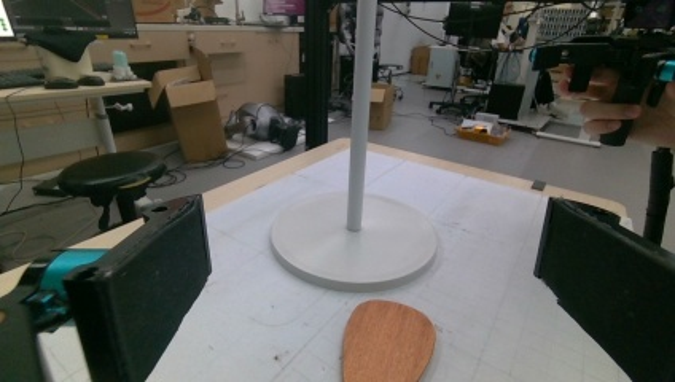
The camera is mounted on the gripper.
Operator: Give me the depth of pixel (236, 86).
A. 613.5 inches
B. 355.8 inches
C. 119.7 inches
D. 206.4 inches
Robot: C
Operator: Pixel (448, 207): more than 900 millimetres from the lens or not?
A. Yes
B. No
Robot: B
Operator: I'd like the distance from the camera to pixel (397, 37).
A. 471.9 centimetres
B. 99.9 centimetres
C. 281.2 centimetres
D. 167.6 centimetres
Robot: A
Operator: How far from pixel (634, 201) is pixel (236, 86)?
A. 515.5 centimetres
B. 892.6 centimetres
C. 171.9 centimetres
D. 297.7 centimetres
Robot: D
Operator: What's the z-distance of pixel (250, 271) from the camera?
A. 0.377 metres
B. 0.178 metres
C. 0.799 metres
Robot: A
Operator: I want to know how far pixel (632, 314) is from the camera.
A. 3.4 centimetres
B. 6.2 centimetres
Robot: B
